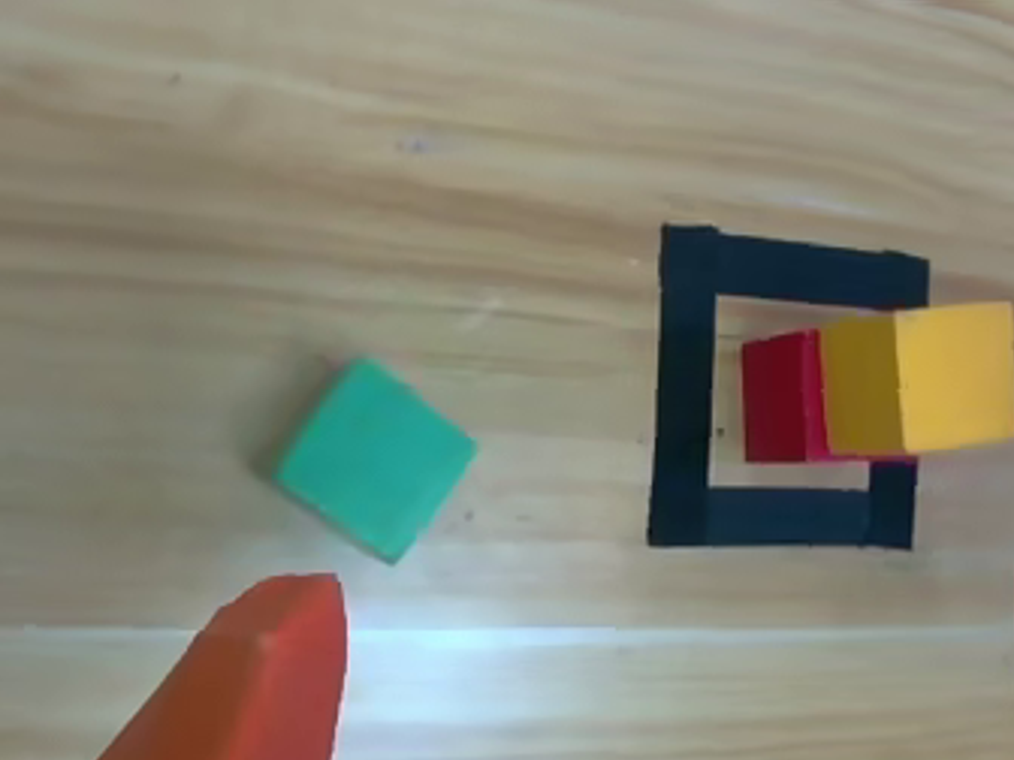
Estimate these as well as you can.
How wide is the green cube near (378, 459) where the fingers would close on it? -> ~41 mm
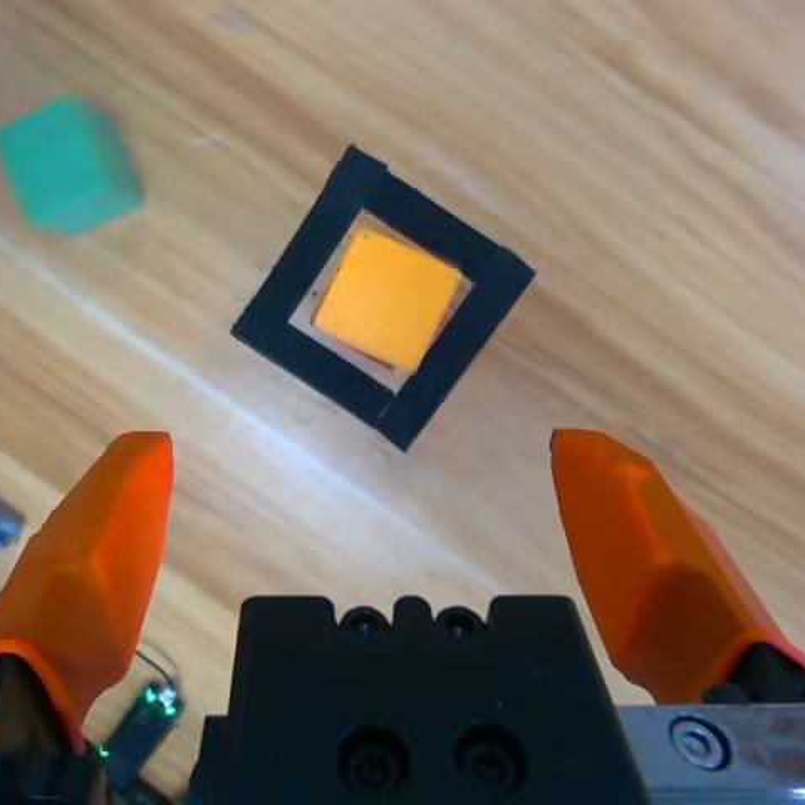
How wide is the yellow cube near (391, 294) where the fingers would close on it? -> ~40 mm
